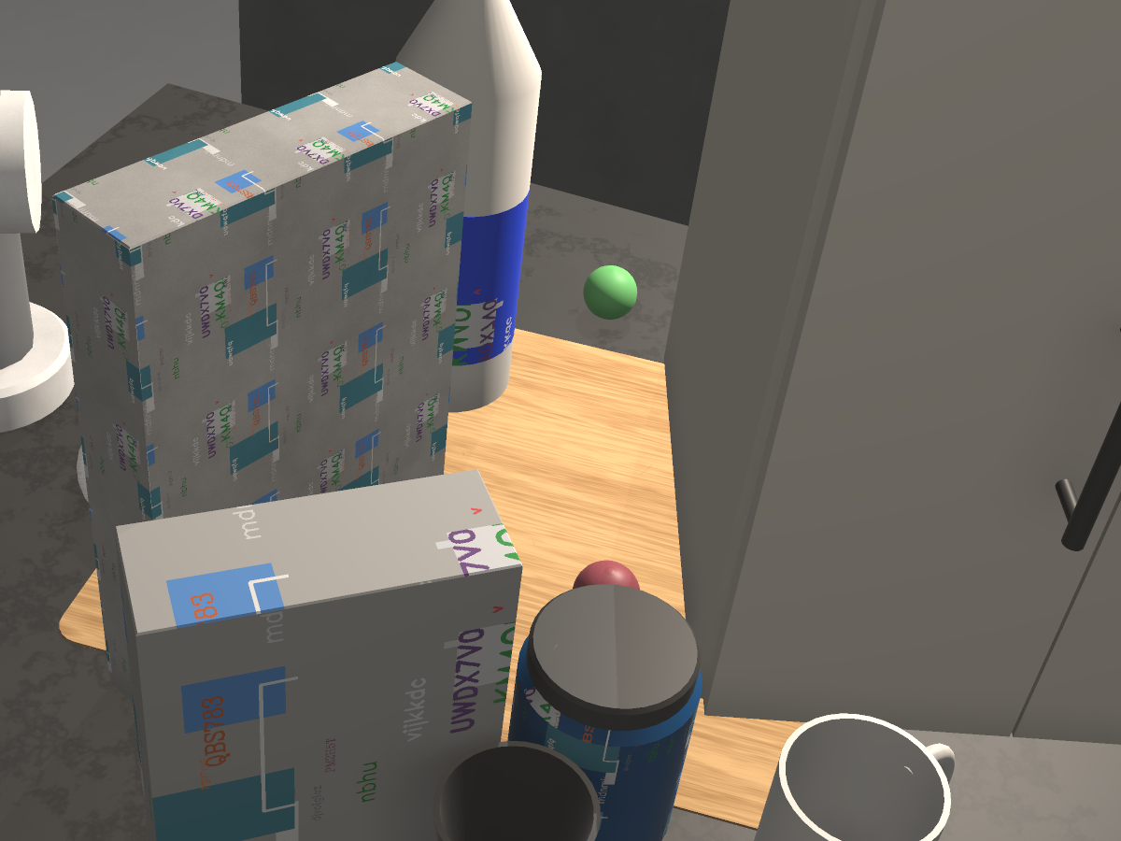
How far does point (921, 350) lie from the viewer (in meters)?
0.697

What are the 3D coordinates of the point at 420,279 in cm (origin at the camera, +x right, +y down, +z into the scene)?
(-7.1, -7.1, 78.0)

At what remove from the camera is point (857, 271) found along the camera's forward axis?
66.9cm

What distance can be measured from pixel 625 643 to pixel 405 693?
0.364ft

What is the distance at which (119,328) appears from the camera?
65.2 centimetres

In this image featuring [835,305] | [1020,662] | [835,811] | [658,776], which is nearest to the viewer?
[835,305]

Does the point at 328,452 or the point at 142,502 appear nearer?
the point at 142,502

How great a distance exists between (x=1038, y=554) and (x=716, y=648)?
0.176 m

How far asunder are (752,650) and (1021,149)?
31.5 cm

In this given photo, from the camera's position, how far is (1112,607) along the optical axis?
0.802m

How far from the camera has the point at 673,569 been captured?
37.33 inches

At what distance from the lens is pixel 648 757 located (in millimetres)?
713

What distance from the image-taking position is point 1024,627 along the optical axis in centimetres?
81.2

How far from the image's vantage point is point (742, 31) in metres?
0.887

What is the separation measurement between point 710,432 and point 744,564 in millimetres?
120

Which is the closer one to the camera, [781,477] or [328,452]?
[781,477]

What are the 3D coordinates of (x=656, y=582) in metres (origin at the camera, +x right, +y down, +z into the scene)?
(0.058, 0.098, 0.938)
